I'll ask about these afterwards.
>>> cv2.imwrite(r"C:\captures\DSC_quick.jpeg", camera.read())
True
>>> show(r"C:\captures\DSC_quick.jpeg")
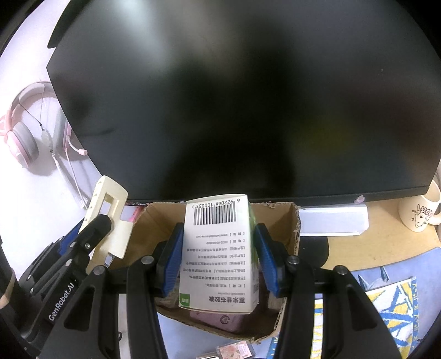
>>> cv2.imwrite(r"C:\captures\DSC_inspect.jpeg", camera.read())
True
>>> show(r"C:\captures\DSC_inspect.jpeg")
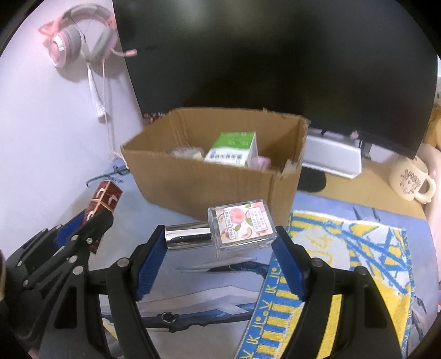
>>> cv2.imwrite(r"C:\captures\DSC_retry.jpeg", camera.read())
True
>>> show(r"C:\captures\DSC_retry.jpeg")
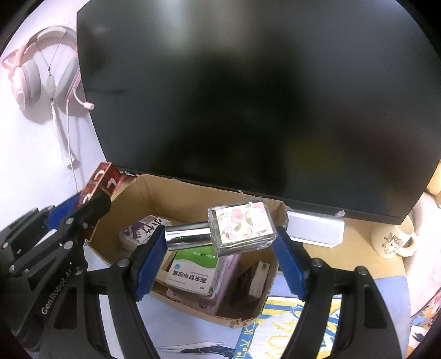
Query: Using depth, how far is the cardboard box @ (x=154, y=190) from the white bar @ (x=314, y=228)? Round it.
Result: 28 cm.
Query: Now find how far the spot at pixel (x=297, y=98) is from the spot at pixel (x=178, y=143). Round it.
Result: 16 cm.
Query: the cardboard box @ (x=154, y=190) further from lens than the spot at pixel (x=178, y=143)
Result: Yes.
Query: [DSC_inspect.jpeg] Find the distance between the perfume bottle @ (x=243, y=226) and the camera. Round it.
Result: 11 cm.
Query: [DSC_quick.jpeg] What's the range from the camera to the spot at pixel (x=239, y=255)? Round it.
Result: 9 cm.
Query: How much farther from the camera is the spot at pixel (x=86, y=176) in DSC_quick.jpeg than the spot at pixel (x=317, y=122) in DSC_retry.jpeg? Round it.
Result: 20 cm.
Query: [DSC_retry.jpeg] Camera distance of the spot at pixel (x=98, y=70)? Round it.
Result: 17 cm.
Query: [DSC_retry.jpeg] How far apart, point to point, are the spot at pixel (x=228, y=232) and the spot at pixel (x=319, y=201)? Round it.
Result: 17 cm.
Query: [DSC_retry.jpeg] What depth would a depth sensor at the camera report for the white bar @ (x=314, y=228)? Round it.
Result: 25 cm.
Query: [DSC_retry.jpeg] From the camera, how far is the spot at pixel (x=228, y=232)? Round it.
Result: 10 cm.
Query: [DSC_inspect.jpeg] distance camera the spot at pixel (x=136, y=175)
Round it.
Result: 22 cm.
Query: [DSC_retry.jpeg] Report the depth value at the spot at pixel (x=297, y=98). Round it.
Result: 14 cm.
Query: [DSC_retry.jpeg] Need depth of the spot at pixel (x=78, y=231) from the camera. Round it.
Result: 8 cm.
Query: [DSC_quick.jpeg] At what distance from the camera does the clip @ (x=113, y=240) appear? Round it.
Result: 14 cm.
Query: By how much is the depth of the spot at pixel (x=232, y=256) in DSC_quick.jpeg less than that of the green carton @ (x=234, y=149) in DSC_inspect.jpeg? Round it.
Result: 9 cm.
